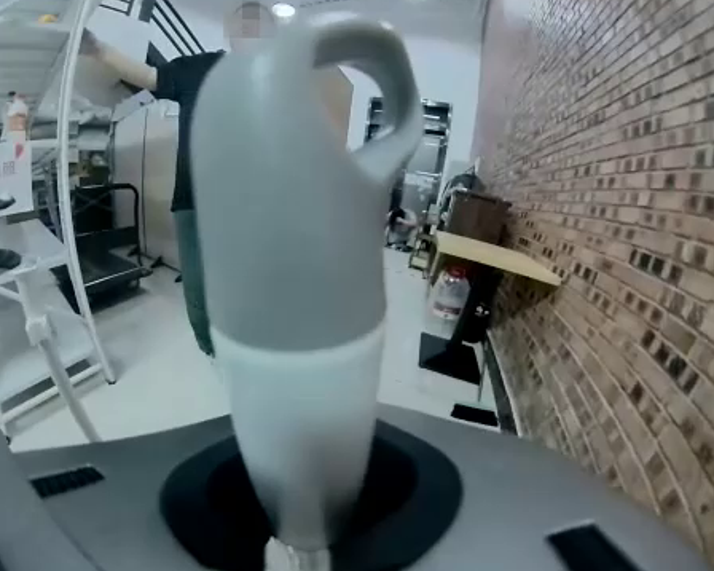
Between point (x=376, y=106) and point (x=187, y=216), what's closest to the camera?
point (x=187, y=216)
How much distance separates the camera from point (x=474, y=350) in m?
1.66 meters
Tell me how far into the scene point (x=156, y=232) sits, measured from the camera. Measure in m.
1.86 meters
In terms of distance from the camera, does point (x=376, y=115) exceed point (x=498, y=144)?
yes
Say the depth of point (x=513, y=259). Measure in m.
1.20 meters
how far is it point (x=187, y=216) to point (x=498, y=144)
Measure in m.
3.25 meters
In the actual world, point (x=156, y=232) is how far from point (x=376, y=115) in m?
5.21 meters
